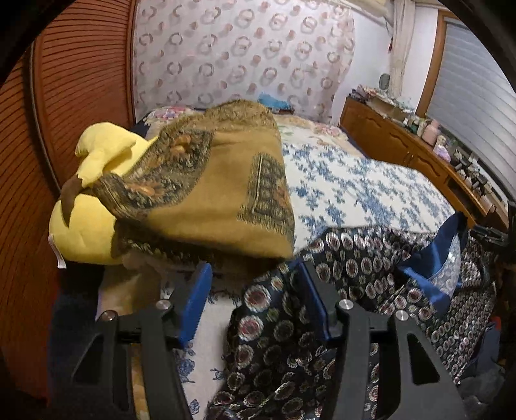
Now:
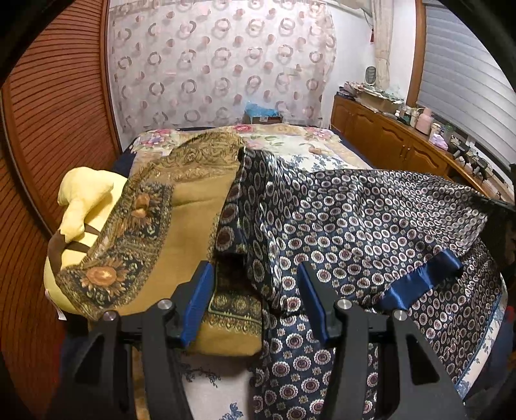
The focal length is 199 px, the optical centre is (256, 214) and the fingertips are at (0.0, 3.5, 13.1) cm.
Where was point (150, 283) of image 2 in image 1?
[190, 199]
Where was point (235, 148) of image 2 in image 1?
[264, 115]
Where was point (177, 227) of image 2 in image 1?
[218, 160]
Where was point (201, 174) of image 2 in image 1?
[236, 128]
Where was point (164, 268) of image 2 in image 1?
[204, 190]
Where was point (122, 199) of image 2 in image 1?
[158, 141]
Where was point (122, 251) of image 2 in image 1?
[160, 176]
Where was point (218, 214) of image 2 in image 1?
[258, 153]
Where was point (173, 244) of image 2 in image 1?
[214, 172]
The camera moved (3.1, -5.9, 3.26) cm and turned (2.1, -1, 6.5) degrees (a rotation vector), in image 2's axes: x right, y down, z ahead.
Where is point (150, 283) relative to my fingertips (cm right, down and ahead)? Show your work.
Match in image 1: (190, 199)
Lens distortion: too large to triangulate
Estimated depth ≈ 13.7 cm
Right of the camera ≈ -8.6 cm
Down from the camera ≈ 5.6 cm
From the fingertips = (right, down, depth) - fingertips = (-8.6, 5.6, 13.7) - (0.0, 3.5, 13.1) = (-8.6, 2.1, 0.6) cm
Between the fingers? no
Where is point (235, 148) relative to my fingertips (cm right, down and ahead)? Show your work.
Match in image 1: (264, 115)
Lens distortion: too large to triangulate
Estimated depth ≈ 27.7 cm
Right of the camera ≈ -3.1 cm
Down from the camera ≈ -9.6 cm
From the fingertips = (right, down, depth) - fingertips = (-3.1, -9.6, 27.7) - (0.0, 3.5, 13.1) = (-3.1, -13.1, 14.6) cm
Between the fingers? no
